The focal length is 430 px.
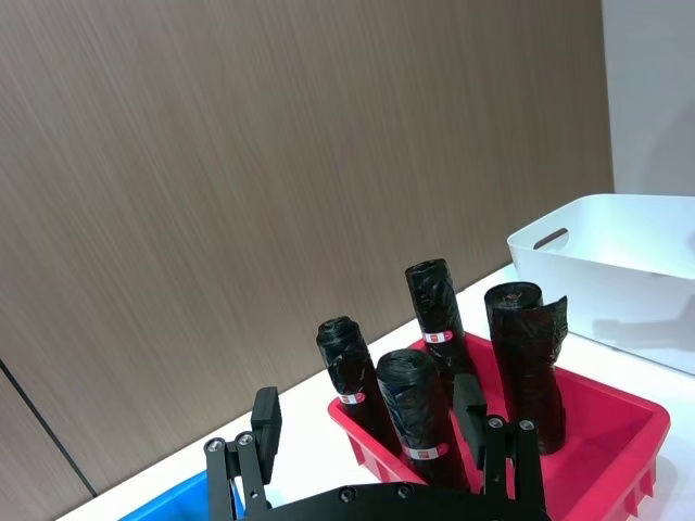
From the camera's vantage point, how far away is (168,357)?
0.525m

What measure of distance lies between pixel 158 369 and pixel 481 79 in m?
0.618

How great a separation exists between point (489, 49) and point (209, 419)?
67.4 centimetres

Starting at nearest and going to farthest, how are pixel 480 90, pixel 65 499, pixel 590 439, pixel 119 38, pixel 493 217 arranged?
1. pixel 590 439
2. pixel 119 38
3. pixel 65 499
4. pixel 480 90
5. pixel 493 217

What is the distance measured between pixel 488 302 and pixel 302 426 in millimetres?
305

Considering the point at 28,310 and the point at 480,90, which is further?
the point at 480,90

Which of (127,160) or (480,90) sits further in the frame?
(480,90)

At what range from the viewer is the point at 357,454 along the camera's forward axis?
0.437 m

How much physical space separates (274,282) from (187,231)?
0.423 ft

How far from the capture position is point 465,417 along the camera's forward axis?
0.546 ft

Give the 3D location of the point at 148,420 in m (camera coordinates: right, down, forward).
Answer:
(-0.250, 0.207, 0.527)

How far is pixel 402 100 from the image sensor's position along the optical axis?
60.5 cm

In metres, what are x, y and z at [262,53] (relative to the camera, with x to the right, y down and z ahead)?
(-0.104, -0.240, 0.509)

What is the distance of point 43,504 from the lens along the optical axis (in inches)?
19.29

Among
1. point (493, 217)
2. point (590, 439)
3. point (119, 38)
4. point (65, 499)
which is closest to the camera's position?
point (590, 439)

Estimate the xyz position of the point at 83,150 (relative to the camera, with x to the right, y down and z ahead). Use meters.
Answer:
(-0.281, -0.110, 0.447)

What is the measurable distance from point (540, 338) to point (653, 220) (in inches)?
14.38

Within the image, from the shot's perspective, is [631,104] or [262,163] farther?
[631,104]

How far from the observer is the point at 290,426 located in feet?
1.755

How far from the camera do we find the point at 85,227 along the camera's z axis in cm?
46.1

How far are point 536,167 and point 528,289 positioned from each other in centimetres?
47.2

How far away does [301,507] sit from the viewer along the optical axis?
0.131 meters

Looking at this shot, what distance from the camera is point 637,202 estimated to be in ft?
1.887
